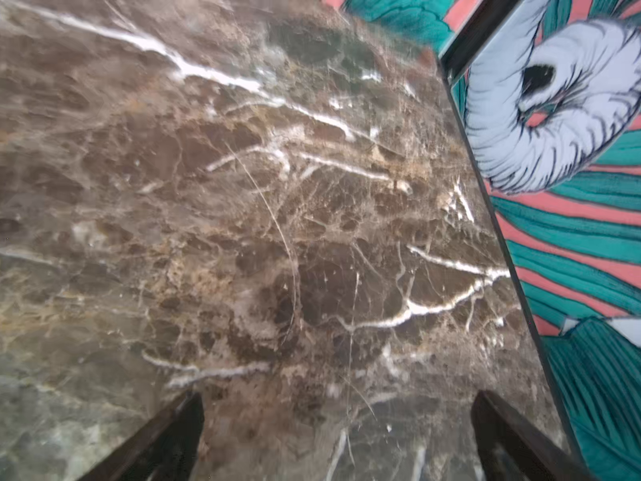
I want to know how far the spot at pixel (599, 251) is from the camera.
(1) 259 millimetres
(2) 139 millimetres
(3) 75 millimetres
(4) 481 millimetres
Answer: (1) 259 millimetres
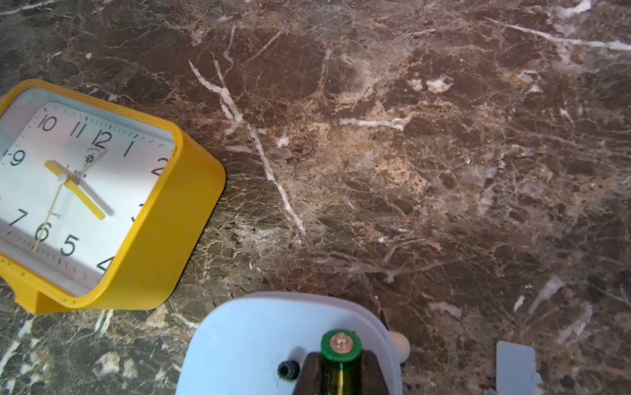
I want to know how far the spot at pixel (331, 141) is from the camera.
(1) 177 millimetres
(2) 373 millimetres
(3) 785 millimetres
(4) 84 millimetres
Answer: (1) 177 millimetres
